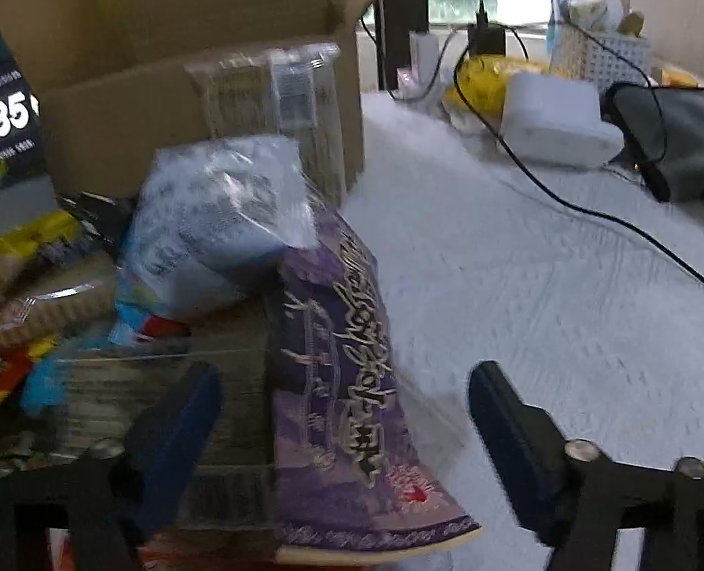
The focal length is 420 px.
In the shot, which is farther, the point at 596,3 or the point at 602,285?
the point at 596,3

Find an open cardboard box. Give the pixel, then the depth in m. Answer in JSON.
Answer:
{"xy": [113, 124], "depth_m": 0.263}

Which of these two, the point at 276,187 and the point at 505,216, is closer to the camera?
the point at 276,187

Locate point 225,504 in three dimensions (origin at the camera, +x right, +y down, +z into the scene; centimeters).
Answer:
(-4.6, 8.2, 13.4)

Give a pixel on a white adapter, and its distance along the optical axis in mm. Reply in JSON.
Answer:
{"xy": [552, 124], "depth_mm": 268}

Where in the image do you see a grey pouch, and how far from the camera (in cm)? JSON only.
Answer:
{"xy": [688, 138], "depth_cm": 28.9}

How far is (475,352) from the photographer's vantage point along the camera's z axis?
22.2cm

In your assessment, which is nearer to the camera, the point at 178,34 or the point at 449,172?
the point at 449,172

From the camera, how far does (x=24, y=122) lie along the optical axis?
384 millimetres

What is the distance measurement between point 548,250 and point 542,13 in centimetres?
219.5

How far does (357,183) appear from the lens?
344 mm

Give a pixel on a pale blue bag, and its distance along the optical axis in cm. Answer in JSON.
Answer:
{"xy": [215, 219], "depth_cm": 15.4}

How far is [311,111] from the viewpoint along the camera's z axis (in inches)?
9.97

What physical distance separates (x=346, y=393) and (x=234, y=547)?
0.259 ft

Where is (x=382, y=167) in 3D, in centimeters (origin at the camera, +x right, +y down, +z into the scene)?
(2.7, -10.5, 36.0)

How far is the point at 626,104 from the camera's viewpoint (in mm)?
325

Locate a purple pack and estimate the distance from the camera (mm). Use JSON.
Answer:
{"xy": [343, 387], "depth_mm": 146}

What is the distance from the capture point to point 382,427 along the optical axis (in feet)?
0.53

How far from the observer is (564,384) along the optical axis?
7.85 inches

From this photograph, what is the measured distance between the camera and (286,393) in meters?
0.12

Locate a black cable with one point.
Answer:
[655, 244]

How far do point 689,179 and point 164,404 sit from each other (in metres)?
0.42

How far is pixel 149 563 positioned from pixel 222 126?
25.6 cm
